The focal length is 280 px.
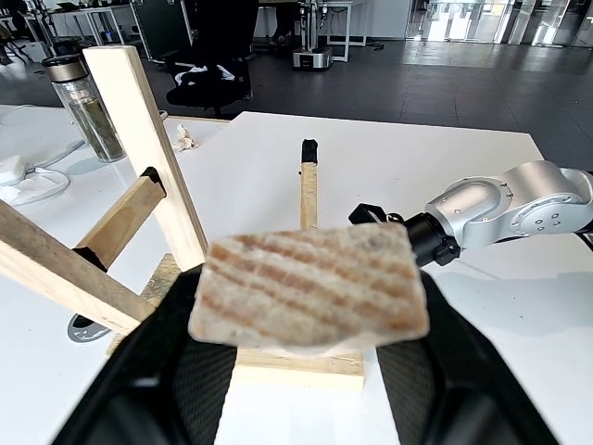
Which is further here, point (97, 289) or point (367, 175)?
point (367, 175)

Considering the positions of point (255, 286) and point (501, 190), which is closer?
point (255, 286)

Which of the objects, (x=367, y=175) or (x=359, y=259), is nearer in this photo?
(x=359, y=259)

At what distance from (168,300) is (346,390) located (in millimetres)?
230

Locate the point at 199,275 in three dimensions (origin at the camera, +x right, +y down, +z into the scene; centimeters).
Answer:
(-2.6, 0.8, 7.1)

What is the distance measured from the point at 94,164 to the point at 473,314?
2.324 feet

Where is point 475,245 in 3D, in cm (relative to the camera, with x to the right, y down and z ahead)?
(16.1, 0.2, 26.2)

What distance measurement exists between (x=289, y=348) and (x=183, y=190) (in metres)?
0.217

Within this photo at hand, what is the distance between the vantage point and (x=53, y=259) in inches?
5.80

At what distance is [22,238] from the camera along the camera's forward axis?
0.440 ft

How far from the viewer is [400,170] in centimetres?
51.7

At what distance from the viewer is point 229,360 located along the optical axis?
2.91 inches

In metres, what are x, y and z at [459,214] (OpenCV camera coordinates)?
(0.140, -0.026, 0.252)

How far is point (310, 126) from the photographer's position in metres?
0.677

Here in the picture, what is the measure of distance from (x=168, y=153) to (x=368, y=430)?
0.271 metres

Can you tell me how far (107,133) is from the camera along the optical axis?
22.30 inches

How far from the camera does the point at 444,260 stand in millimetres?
268

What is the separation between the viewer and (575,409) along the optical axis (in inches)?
9.11

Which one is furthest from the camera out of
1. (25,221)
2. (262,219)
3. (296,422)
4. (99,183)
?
(99,183)

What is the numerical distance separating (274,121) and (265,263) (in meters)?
0.713

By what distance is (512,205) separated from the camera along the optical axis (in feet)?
0.789

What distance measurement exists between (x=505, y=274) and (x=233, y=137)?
1.892ft

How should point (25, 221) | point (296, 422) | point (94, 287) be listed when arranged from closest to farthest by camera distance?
point (25, 221) → point (94, 287) → point (296, 422)
